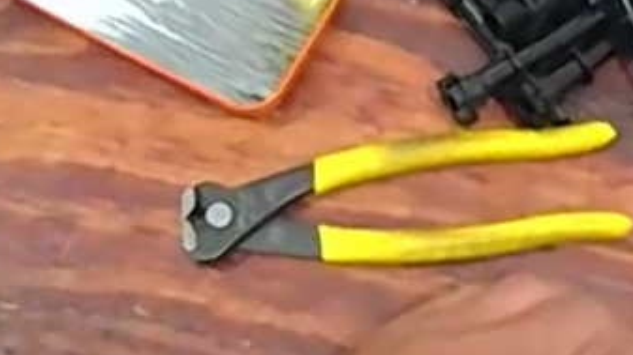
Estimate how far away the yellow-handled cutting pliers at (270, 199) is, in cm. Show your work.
Edge pixels: (181, 244), (615, 139)
True size across the view ≈ 16.9 cm
Size in the image = sqrt((615 - 181)^2 + (244 - 139)^2) = 447 px
Focal length ≈ 1160 px
Depth = focal length * true size / size in the image = 1160 * 16.9 / 447 = 43.9 cm
